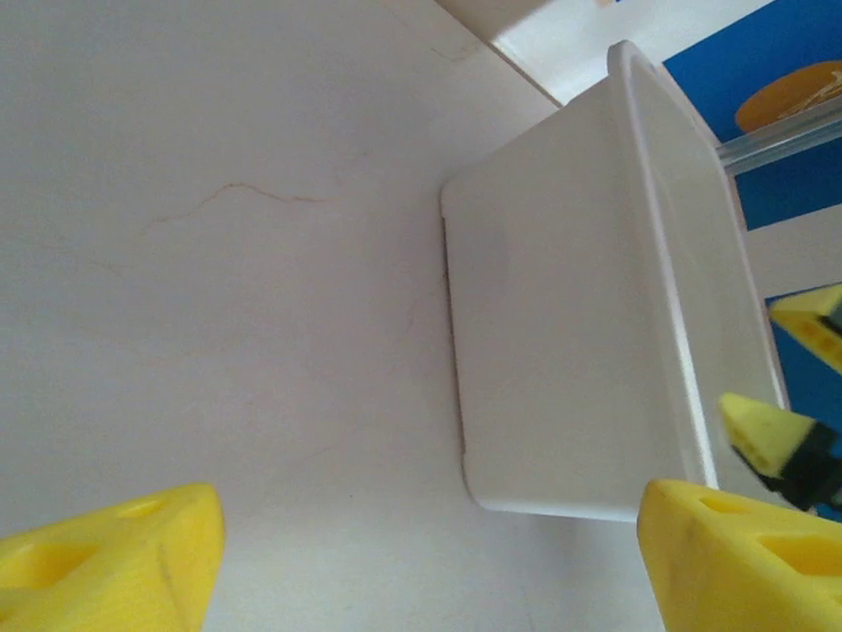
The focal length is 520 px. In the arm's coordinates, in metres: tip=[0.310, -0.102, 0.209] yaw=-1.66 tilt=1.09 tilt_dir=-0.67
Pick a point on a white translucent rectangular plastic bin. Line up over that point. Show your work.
White translucent rectangular plastic bin: pixel (609, 316)
Spot straight below the gripper: (105, 519)
Offset right in the picture ≈ 0.210 m
Offset up in the picture ≈ 0.112 m
Picture right, in the arm's axes = (cos(yaw), sin(yaw)) = (cos(-1.66), sin(-1.66)) = (-0.089, -0.996)
Picture up, in the arm's axes = (-sin(yaw), cos(yaw)) = (0.996, -0.089)
Move = offset right × picture right + offset up × picture up = 0.210 × (-0.089, -0.996) + 0.112 × (0.996, -0.089) = (0.093, -0.219) m
Target = tip + move = (0.310, -0.102) + (0.093, -0.219) = (0.403, -0.321) m
Distance to move = √(0.093² + (-0.219)²) = 0.238 m
Lined up already (within 0.02 m)? 0.238 ≥ 0.02, so no
